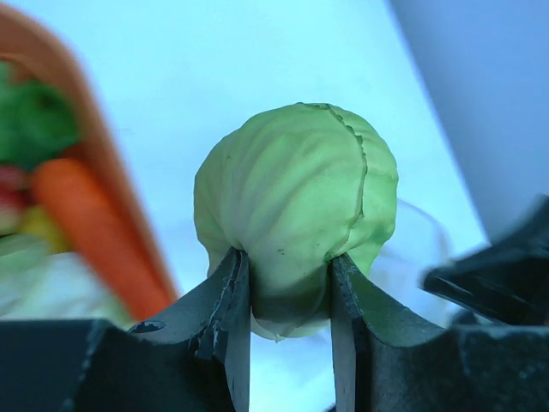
Prompt: I need to know if the green toy cabbage at (298, 193) is closer than 15 cm to the camera.
Response: yes

Prompt: Does the carrot at (93, 227) or the spot at pixel (306, 38) sit farther from the camera?
Response: The spot at pixel (306, 38) lies farther out.

Prompt: Let me check the distance from the carrot at (93, 227) to the spot at pixel (407, 85).
Response: Just about 67.9 cm.

Prompt: Pick the farther one: the spot at pixel (423, 112) or the spot at pixel (467, 299).
Response: The spot at pixel (423, 112) sits farther back.

Prompt: I need the actual distance from the spot at pixel (5, 16) to the green toy cabbage at (298, 193), not the on-screen one.
Response: Somewhere around 26.0 cm.

Prompt: What is the depth value of the spot at pixel (535, 69)?
Response: It's 61.4 cm away.

Prompt: what is distance of the spot at pixel (5, 16) to the camera
Response: Close to 25.4 cm.

Prompt: Pick the farther one: the spot at pixel (106, 215) or the spot at pixel (407, 85).
Response: The spot at pixel (407, 85) is the more distant one.

